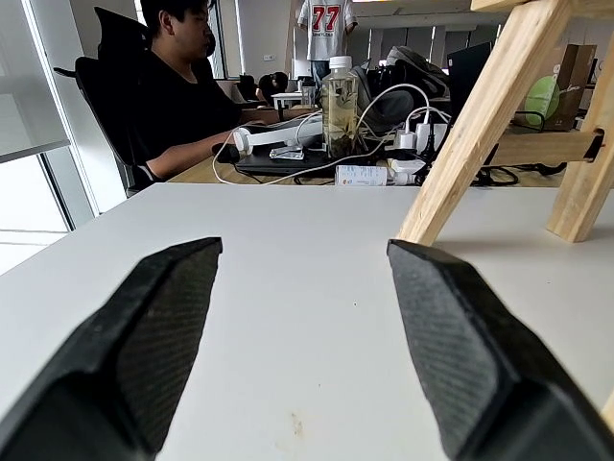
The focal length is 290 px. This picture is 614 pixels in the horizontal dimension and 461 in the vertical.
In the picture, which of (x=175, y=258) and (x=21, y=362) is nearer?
(x=175, y=258)

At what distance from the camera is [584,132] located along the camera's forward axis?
0.875 ft

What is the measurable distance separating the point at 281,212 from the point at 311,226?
60mm

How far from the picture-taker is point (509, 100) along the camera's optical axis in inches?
8.57

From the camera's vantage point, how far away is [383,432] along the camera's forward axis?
152 mm

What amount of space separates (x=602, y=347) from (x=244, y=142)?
0.67 metres

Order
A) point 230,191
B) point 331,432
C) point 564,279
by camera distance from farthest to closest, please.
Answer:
point 230,191 > point 564,279 > point 331,432

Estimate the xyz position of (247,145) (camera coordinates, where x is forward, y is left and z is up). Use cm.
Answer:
(69.0, 13.8, 22.0)

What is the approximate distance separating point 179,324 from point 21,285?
12.36 inches

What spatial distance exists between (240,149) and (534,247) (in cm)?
60.6

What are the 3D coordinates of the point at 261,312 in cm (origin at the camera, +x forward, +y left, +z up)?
(23.4, 3.5, -6.0)

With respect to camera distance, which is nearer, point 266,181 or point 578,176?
point 578,176

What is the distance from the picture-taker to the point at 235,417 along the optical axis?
0.16 m

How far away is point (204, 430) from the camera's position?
156 millimetres

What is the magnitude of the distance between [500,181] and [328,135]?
328 mm

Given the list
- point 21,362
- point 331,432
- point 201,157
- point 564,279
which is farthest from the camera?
point 201,157

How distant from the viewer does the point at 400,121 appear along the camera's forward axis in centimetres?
64.9

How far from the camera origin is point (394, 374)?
0.18 m

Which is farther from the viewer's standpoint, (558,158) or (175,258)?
(558,158)

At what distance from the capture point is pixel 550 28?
191 mm

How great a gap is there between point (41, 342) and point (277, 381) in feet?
0.59

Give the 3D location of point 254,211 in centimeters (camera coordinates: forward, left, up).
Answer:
(41.5, 7.2, 3.8)

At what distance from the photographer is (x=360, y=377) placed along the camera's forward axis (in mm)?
181
